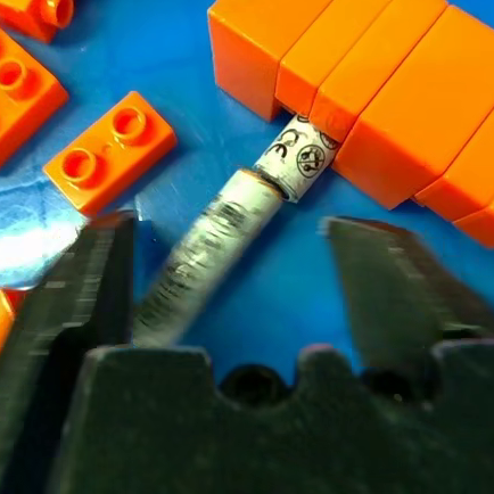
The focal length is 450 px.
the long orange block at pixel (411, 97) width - 2.0 cm
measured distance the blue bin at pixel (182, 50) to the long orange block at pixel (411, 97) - 6.6 cm
